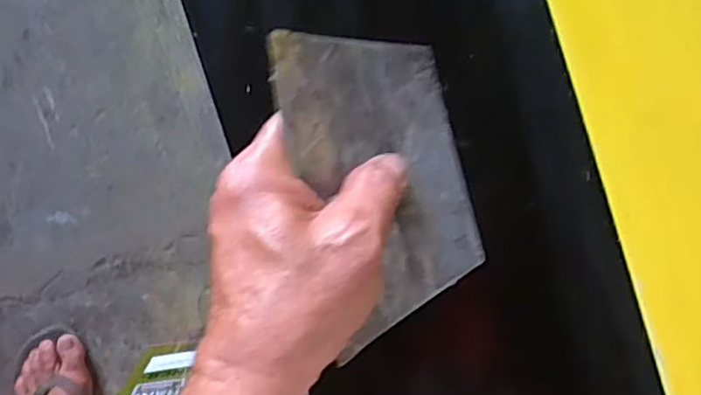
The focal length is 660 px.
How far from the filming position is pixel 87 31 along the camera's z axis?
893 mm

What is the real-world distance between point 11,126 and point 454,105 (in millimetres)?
745

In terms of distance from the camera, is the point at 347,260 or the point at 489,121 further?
the point at 489,121

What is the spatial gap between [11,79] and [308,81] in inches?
29.25

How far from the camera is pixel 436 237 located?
0.334 m

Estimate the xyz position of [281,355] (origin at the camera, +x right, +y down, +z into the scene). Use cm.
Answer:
(-2.5, 5.8, 24.6)

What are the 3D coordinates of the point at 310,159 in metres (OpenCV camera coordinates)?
(-0.017, -0.017, 0.290)

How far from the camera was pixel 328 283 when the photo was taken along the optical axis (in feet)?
0.830

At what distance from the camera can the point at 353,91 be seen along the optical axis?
308 mm

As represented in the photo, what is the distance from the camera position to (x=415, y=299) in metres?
0.322

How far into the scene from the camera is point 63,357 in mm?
900

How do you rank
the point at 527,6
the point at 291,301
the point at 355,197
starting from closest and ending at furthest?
the point at 291,301, the point at 355,197, the point at 527,6

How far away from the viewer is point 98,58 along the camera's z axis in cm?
89.5

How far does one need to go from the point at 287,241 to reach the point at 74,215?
0.751 m

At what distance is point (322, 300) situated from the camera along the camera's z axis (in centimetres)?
25.2

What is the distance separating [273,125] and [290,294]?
0.076m

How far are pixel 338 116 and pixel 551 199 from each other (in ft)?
0.397

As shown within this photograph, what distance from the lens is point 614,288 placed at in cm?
33.7

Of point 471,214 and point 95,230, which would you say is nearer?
point 471,214

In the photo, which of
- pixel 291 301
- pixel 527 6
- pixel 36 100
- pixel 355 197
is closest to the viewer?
pixel 291 301

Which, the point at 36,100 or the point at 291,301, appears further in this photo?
the point at 36,100

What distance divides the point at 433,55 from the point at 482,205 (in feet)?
0.269

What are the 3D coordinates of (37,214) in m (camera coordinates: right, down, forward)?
(-0.430, 0.023, 0.912)
